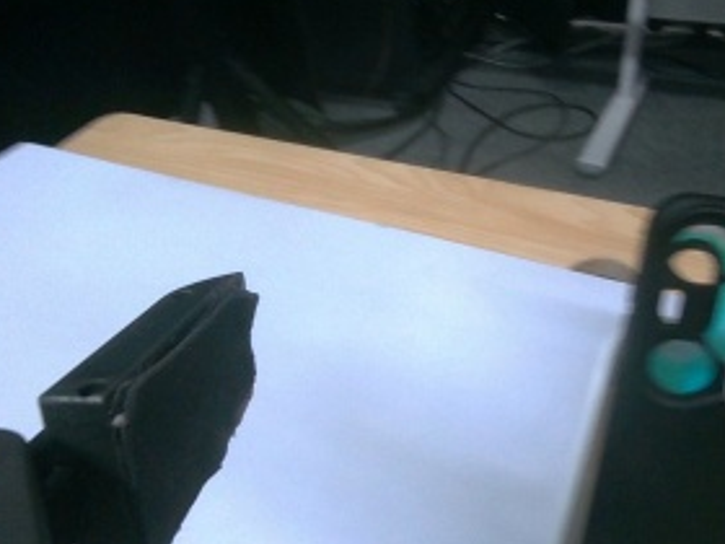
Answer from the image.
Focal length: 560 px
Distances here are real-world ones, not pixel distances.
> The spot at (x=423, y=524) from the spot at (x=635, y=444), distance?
11.2 cm
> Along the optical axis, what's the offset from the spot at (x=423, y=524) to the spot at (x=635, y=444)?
-7.5 cm
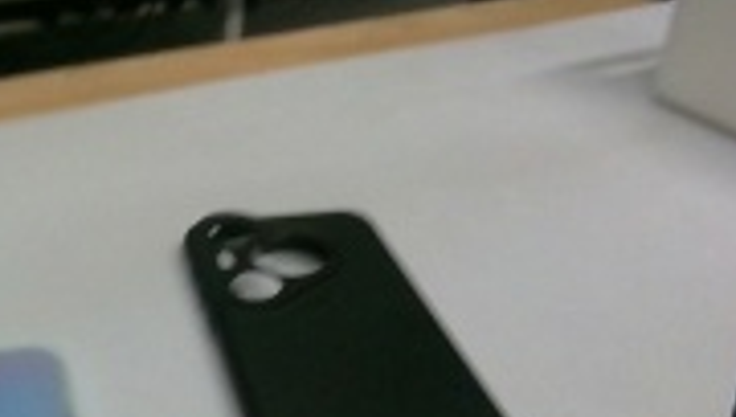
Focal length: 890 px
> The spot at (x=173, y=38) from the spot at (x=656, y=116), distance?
187.2 cm
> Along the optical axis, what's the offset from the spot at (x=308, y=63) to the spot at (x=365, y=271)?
-25.3 cm
